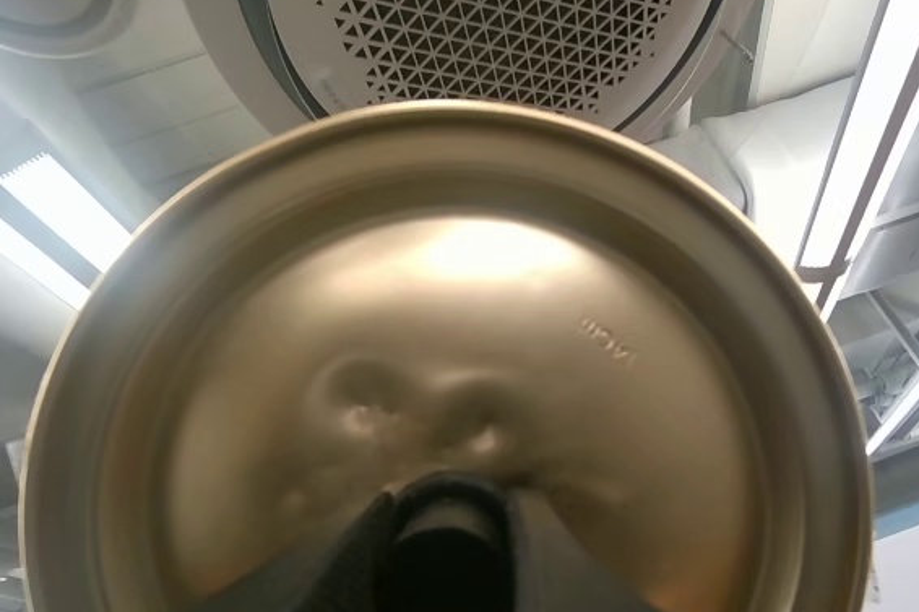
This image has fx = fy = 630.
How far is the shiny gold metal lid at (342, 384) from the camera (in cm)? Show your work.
Actual size ≈ 16.5 cm
Edge pixels: (53, 364), (858, 421)
Size in the image = sqrt((858 - 53)^2 + (421 - 364)^2) = 807 px
Depth = focal length * actual size / size in the image = 630 * 16.5 / 807 = 12.9 cm
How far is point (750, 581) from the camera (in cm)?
14.4
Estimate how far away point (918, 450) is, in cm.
585.7
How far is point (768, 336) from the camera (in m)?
0.133
